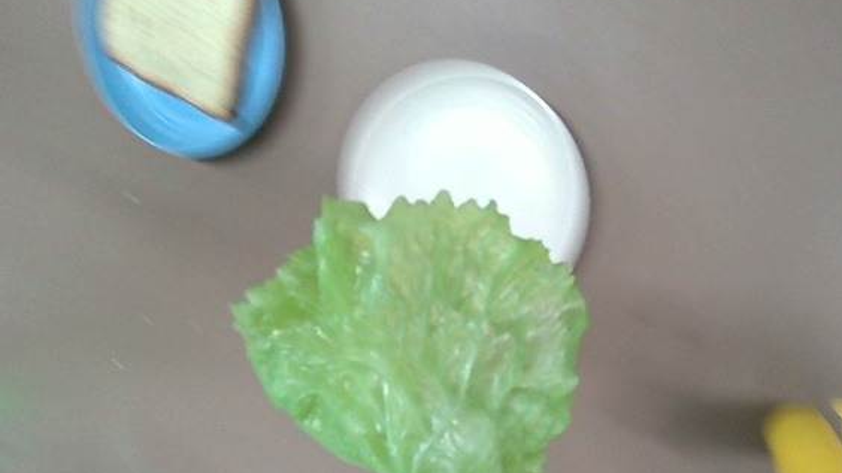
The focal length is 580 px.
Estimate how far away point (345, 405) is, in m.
0.138
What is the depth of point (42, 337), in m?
0.663
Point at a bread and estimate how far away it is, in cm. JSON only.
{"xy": [176, 21], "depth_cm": 46.9}
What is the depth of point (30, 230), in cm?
62.2
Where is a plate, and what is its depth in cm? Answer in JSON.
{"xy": [453, 126], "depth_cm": 45.7}
